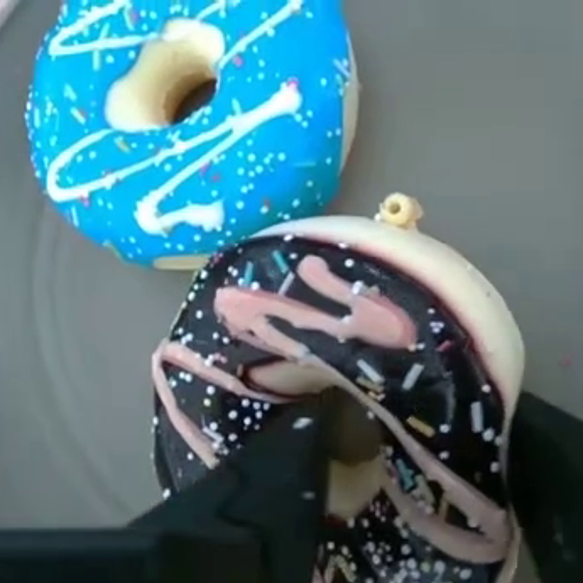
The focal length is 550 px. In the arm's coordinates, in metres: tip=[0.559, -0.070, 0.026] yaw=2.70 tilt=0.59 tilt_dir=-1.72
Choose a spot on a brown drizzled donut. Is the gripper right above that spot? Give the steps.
Brown drizzled donut: at (320, 338)
Going straight down, the gripper lands at: (409, 404)
Gap right in the image ~ -0.011 m
Gap up in the image ~ 0.010 m
Image right, in the arm's axes = (cos(yaw), sin(yaw)) = (cos(2.70), sin(2.70)) = (-0.904, 0.427)
Image up, in the arm's axes = (-sin(yaw), cos(yaw)) = (-0.427, -0.904)
Move = gap right * image right + gap up * image up = -0.011 * (-0.904, 0.427) + 0.010 * (-0.427, -0.904) = (0.006, -0.014) m
Target = tip + move = (0.559, -0.070) + (0.006, -0.014) = (0.565, -0.084) m
Distance to move = sqrt(0.006**2 + (-0.014)**2) = 0.015 m
Lined up (within 0.02 m)? 0.015 < 0.02, so yes
